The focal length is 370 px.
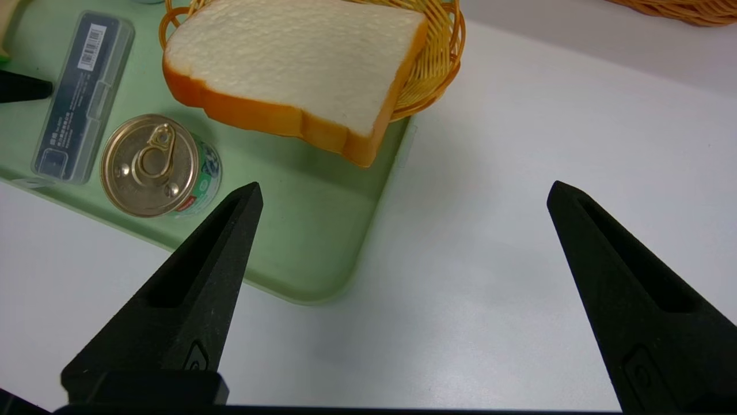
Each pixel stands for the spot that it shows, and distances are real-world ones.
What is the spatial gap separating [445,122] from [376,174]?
2.36 inches

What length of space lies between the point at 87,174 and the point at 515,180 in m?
0.306

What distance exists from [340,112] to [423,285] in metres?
0.131

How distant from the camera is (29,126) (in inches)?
11.21

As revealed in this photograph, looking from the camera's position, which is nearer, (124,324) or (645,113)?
(124,324)

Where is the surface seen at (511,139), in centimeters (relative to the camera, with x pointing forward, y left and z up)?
(25.3, -9.5, 4.8)

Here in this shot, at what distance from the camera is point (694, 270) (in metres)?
0.235

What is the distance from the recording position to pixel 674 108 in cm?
24.5

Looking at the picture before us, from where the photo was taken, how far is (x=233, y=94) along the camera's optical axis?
18.1 cm

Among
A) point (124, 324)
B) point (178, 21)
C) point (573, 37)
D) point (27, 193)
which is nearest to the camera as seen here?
point (124, 324)

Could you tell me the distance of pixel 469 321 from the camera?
0.245 meters

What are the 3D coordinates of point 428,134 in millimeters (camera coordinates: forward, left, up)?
(258, -39, 52)

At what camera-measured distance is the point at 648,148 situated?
0.801 ft

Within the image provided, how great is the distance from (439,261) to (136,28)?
286 mm

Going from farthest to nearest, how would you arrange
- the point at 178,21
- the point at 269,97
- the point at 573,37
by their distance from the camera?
the point at 573,37
the point at 178,21
the point at 269,97

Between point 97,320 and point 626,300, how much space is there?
32.2cm

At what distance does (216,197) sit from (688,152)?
320mm

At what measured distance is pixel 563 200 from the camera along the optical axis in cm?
10.4

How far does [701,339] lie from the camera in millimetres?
64

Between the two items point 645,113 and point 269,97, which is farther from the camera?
point 645,113

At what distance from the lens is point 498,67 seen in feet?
0.846

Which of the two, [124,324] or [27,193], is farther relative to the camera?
[27,193]

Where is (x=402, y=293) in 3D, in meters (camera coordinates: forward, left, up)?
(0.250, -0.021, -0.056)
